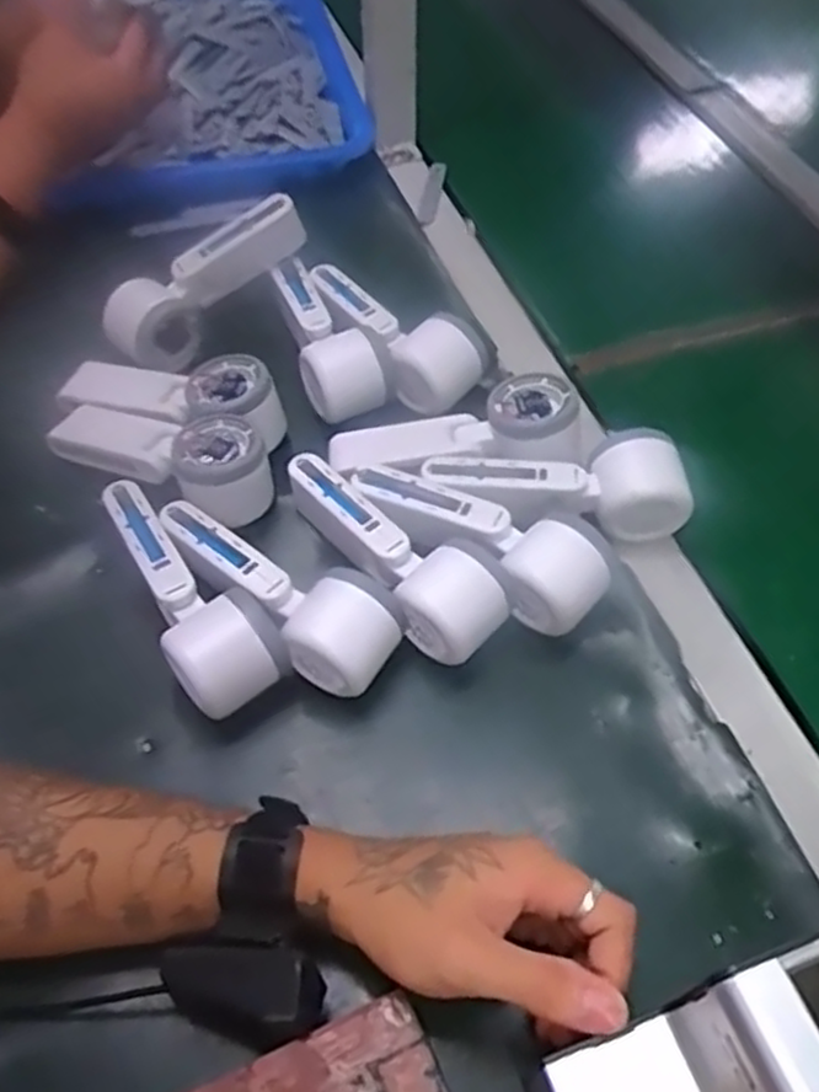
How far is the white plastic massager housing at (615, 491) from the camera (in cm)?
55.9
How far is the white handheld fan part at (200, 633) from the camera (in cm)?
52.1
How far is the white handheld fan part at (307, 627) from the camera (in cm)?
52.2
